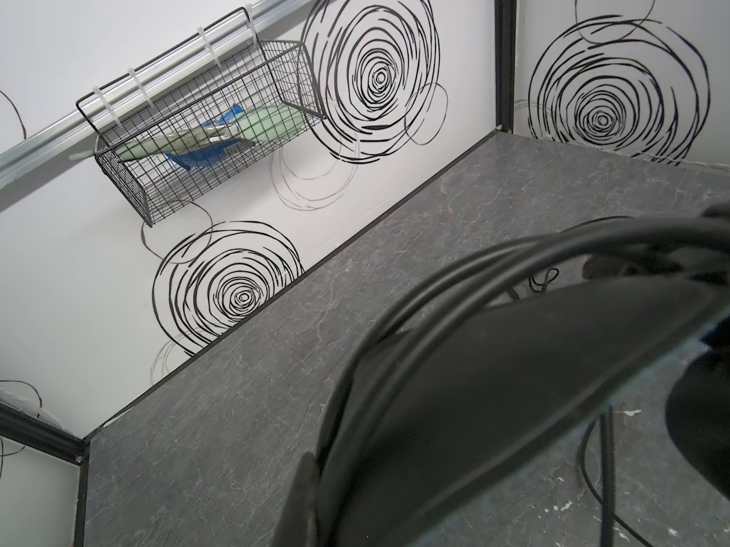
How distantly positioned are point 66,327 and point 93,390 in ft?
0.473

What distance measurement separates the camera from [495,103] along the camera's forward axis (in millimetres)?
852

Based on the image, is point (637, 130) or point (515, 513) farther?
point (637, 130)

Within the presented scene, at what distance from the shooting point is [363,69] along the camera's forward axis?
633mm

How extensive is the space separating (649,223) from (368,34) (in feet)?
2.166

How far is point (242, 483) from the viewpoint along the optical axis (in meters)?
0.447

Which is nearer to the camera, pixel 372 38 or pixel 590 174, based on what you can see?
pixel 372 38

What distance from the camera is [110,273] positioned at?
0.529m

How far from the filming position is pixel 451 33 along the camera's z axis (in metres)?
0.705

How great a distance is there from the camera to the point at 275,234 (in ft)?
2.229

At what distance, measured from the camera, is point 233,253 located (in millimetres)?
645

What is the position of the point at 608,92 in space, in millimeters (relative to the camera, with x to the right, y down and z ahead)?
(460, -323, 689)

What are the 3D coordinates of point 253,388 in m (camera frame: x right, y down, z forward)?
(-0.197, 0.189, 0.550)

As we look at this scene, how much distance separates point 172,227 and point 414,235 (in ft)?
1.541

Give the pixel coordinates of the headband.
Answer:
(521, 388)

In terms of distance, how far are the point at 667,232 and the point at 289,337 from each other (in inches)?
22.56

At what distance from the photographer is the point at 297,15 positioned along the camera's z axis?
0.528 m

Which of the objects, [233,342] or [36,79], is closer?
[36,79]
